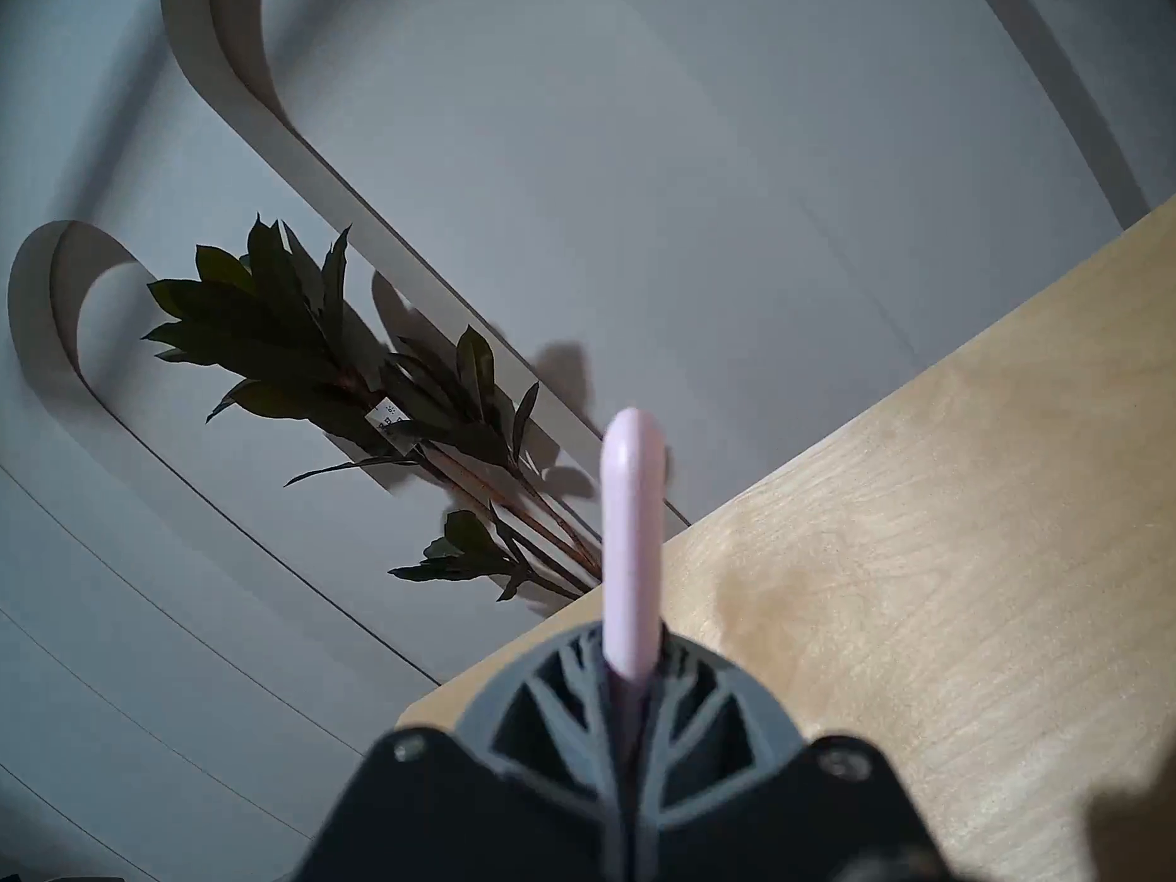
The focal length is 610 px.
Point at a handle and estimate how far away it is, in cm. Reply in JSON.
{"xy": [628, 534], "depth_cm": 9.7}
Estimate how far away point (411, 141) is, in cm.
141.5
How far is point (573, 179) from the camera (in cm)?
141.4
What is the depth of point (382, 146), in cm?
143.1
